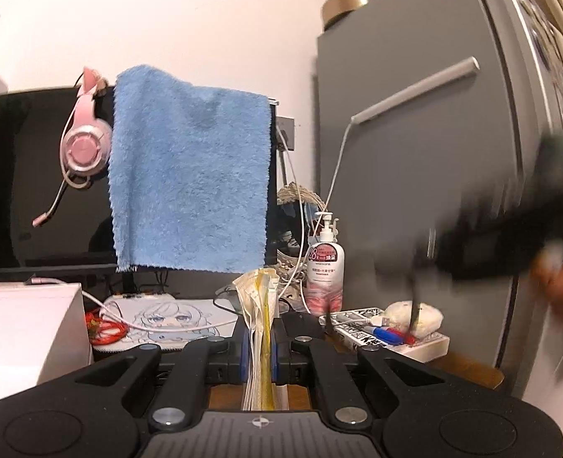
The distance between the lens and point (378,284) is 56.5 cm.
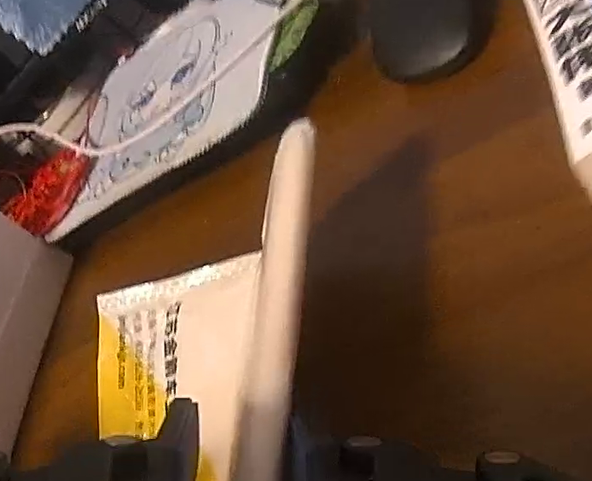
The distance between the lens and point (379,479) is 8.4 cm.
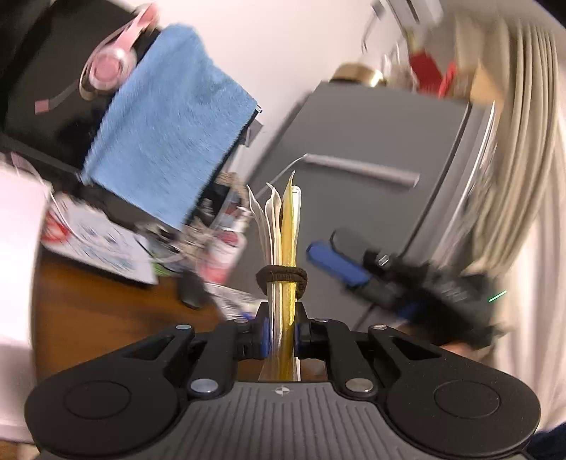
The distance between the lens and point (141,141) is 44.5 cm.
